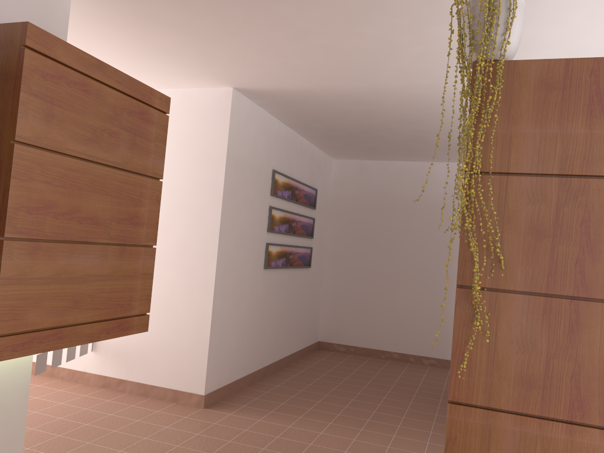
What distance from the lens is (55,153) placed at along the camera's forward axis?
6.66 feet

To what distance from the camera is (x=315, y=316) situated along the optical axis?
21.8ft

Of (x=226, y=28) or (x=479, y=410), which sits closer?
(x=479, y=410)

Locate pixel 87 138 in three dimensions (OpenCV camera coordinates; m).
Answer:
(-0.88, -0.36, 2.15)

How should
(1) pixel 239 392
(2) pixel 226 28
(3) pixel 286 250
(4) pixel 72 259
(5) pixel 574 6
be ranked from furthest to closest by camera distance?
(3) pixel 286 250 > (1) pixel 239 392 > (2) pixel 226 28 > (5) pixel 574 6 > (4) pixel 72 259

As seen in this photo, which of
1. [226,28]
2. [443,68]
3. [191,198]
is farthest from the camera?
[191,198]

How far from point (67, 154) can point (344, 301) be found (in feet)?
16.7

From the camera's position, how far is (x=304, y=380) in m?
5.11

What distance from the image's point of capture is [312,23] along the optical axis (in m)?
2.83

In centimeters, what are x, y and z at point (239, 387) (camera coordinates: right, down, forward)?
(-55, 141, 459)

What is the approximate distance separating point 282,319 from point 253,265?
1.03 m

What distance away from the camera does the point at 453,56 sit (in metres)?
3.11

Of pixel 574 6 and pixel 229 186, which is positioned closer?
pixel 574 6

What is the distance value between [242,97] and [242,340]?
2.08 metres

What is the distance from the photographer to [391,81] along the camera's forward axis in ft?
12.0

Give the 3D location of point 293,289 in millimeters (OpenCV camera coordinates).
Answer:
(-94, 700, 5773)

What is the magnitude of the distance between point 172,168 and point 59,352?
63.7 inches

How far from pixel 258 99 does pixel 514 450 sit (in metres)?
3.40

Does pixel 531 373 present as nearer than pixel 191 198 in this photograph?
Yes

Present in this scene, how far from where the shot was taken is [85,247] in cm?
219

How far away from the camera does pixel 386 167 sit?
6712 millimetres

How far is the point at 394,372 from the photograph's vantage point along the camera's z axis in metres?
5.82

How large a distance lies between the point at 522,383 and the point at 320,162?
4.86m
